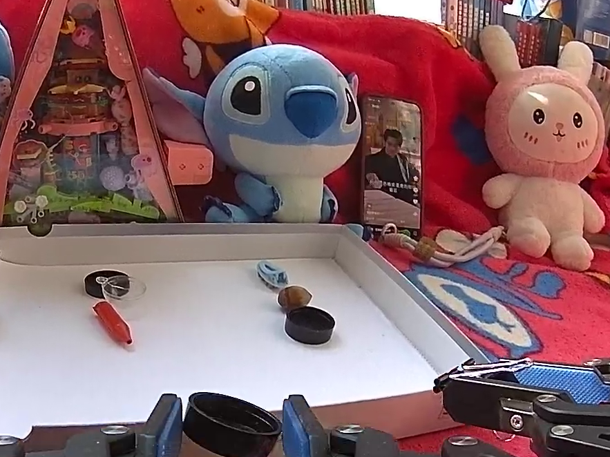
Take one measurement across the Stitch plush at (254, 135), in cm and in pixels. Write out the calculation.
True span ≈ 14.7 cm
Opposite edges: (247, 51), (263, 220)
Span in the image = √((263 - 247)² + (220 - 51)²) = 170 px
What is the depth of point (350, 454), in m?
0.10
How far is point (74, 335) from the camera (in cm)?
31.1
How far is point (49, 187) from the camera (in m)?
0.39
